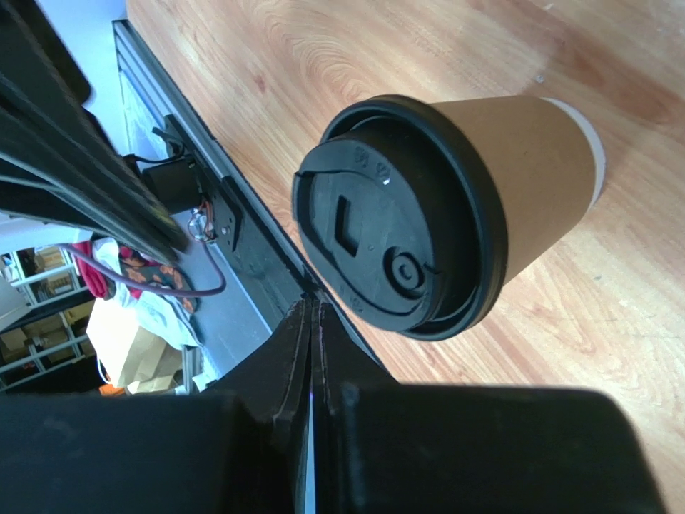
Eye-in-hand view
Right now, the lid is 4 centimeters from the gripper tips.
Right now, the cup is 6 centimeters from the gripper tips.
